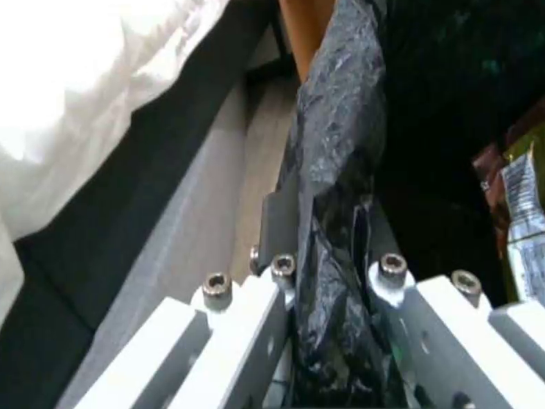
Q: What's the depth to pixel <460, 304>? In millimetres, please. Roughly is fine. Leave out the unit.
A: 73
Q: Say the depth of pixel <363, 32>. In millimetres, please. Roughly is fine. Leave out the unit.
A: 115
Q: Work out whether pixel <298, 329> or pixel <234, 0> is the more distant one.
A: pixel <234, 0>
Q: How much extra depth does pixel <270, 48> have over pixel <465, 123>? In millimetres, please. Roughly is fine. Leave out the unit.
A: 1018
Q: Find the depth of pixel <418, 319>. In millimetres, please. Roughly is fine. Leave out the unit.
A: 79
